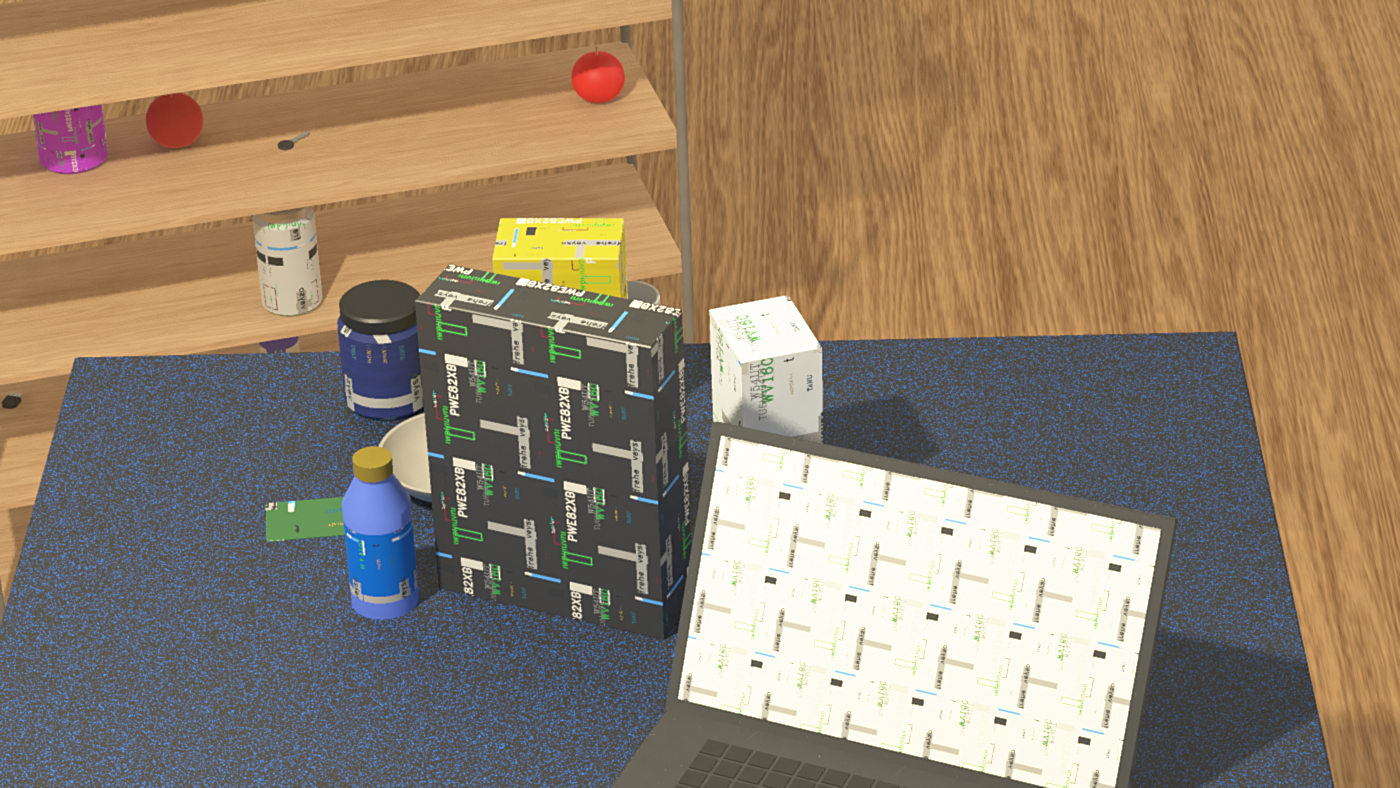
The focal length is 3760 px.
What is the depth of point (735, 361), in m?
2.92
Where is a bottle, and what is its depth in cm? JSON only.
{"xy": [379, 538], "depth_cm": 285.9}
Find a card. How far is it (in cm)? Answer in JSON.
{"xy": [304, 519], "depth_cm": 301.7}
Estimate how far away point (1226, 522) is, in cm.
297.5
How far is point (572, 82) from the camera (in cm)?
436.6
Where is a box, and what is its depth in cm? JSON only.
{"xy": [557, 448], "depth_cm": 280.9}
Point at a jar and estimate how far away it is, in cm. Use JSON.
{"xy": [380, 349], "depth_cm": 309.5}
